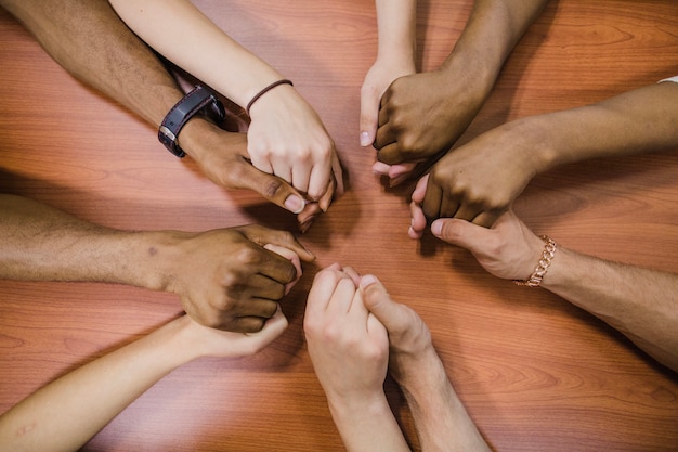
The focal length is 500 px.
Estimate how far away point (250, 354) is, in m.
0.49
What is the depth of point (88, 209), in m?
0.52
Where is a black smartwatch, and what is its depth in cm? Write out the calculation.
Position in the image: (186, 114)
Opposite edges: (160, 142), (211, 92)
Size in the image = sqrt((211 - 160)^2 + (142 - 92)^2) = 71 px
Physical size ≈ 7.0 cm
Distance from the camera = focal length * physical size / size in the image = 500 * 7.0 / 71 = 49.3 cm
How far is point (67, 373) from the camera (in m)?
0.51
